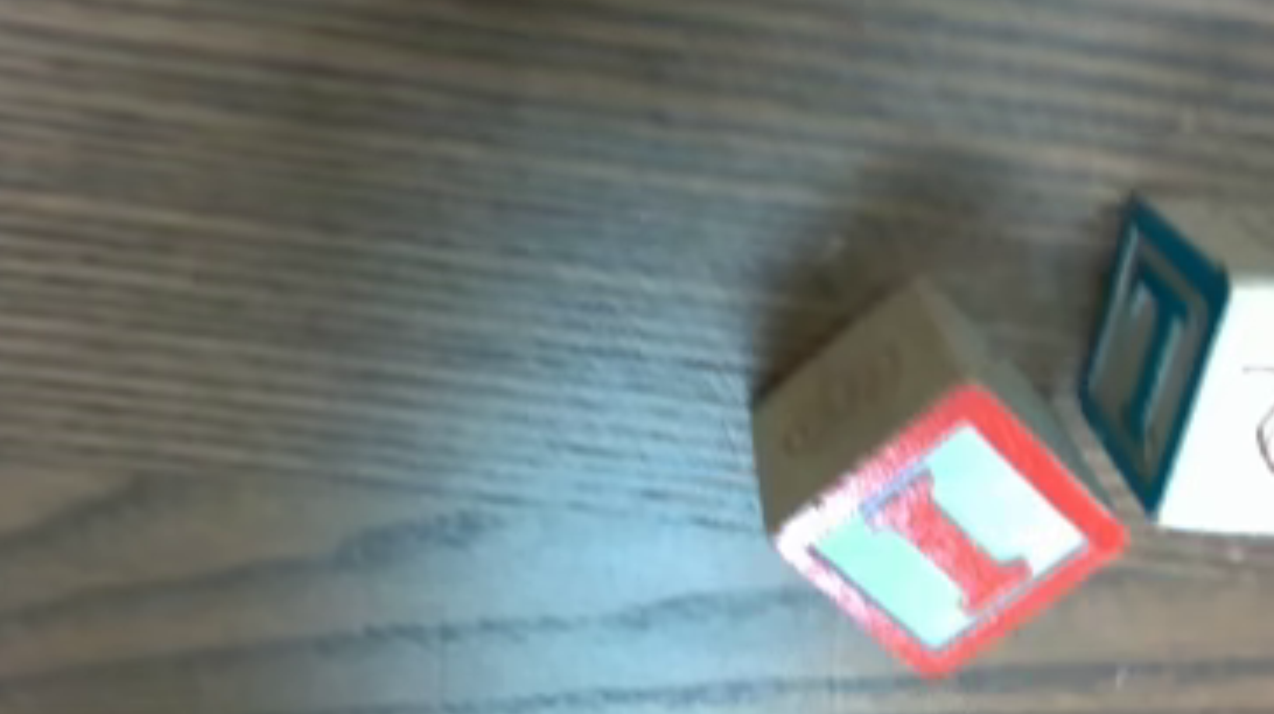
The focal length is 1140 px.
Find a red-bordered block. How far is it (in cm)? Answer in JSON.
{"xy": [957, 533], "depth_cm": 12.6}
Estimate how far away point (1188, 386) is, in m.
0.119
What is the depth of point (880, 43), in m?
0.130
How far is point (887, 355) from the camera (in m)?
0.134
